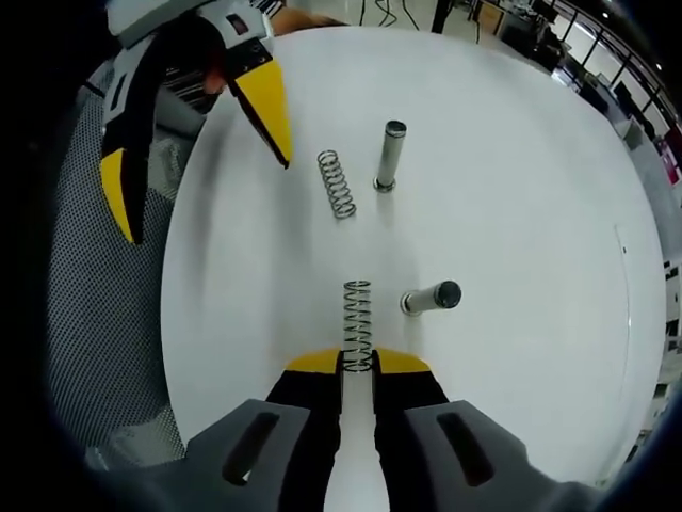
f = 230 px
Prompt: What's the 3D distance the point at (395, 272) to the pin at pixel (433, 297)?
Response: ~0.057 m

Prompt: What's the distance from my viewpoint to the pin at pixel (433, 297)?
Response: ~0.088 m

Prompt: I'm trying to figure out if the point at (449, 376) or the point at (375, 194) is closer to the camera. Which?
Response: the point at (449, 376)

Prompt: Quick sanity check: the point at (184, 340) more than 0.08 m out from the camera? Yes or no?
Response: yes

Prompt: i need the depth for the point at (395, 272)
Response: ~0.144 m

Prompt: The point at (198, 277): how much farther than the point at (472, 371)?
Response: ~0.022 m

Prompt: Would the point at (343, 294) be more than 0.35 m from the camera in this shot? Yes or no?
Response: no

